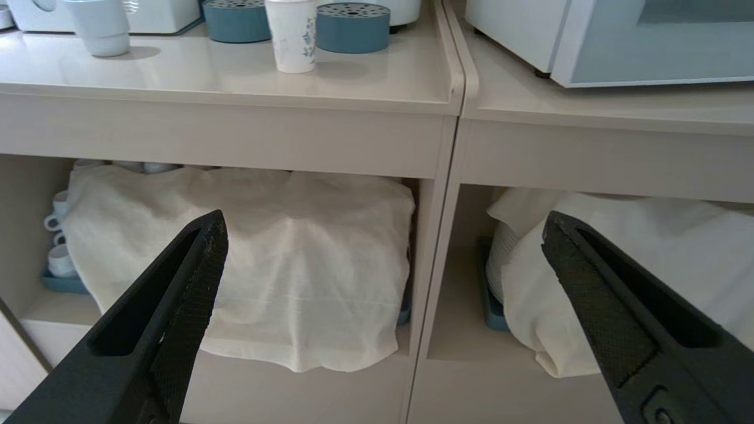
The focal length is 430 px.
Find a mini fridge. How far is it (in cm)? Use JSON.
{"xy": [508, 30], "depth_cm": 62.1}
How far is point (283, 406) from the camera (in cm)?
96.2
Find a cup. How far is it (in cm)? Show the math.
Pixel: (292, 34)
Edge pixels: (271, 36), (315, 36)
Apparent span = 315 - 271 = 44 px
Real span: about 5.6 cm
Distance from the camera = focal length * real span / apparent span = 430 * 5.6 / 44 = 54.7 cm
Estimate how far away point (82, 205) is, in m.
0.865
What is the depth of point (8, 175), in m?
0.825
